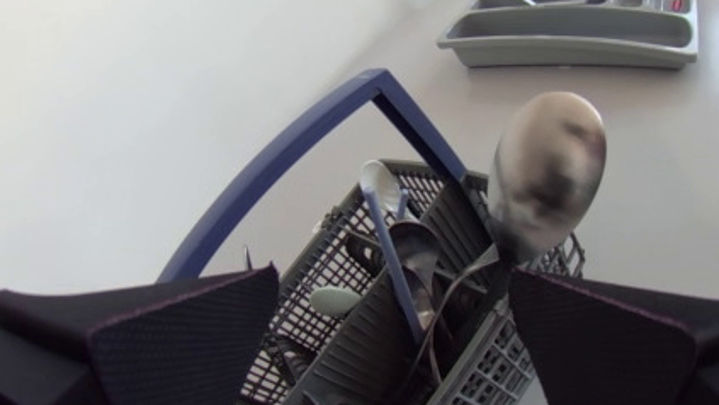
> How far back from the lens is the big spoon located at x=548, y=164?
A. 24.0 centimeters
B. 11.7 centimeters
B. 11.7 centimeters
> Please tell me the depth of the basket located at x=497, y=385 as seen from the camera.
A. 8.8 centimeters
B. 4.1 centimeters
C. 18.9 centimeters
C. 18.9 centimeters
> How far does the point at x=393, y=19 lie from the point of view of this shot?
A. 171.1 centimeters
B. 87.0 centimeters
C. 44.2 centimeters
B. 87.0 centimeters
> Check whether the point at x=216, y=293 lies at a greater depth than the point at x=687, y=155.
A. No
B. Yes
A. No
